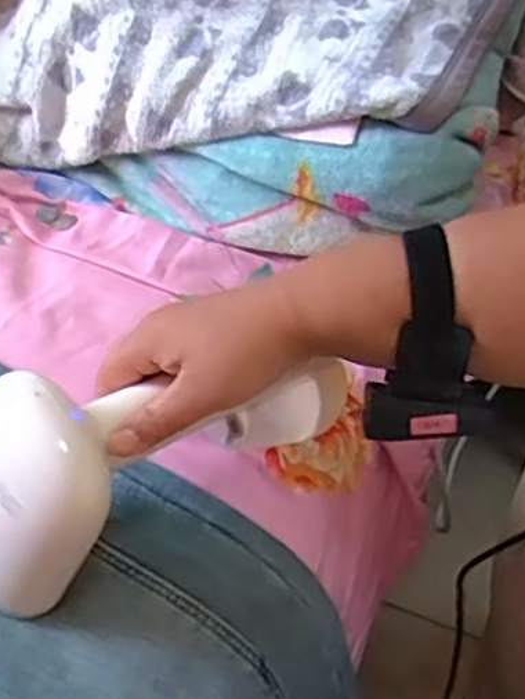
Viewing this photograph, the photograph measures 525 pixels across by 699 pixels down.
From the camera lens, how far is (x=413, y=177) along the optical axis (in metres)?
0.62

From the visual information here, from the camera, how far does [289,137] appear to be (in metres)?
0.64

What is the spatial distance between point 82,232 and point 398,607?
0.68m

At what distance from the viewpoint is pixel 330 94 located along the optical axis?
616 millimetres

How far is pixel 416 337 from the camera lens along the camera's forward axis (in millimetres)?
425

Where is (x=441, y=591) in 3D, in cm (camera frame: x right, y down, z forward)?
(22.8, 31.1, 108.7)

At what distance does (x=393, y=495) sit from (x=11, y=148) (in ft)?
1.43

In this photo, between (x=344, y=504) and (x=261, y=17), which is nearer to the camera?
(x=344, y=504)

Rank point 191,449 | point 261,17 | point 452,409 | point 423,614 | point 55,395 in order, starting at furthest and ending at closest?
1. point 423,614
2. point 261,17
3. point 191,449
4. point 452,409
5. point 55,395

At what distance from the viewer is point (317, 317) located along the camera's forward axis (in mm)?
424

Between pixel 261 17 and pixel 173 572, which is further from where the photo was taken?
pixel 261 17

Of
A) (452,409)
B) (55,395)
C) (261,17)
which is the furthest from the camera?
(261,17)

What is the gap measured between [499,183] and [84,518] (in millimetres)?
579

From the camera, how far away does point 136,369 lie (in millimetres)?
458

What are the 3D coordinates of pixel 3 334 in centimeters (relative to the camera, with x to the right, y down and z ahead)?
(-18.4, -1.0, 58.9)

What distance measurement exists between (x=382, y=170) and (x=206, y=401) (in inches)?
10.95

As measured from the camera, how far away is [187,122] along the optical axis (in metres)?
0.66

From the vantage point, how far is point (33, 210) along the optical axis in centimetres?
70.2

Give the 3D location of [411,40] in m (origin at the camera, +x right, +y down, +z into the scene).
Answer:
(0.115, -0.240, 0.654)

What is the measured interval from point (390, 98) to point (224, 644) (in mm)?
388

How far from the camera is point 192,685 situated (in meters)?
0.45

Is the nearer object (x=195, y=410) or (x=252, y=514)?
(x=195, y=410)

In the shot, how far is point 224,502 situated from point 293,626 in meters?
0.09
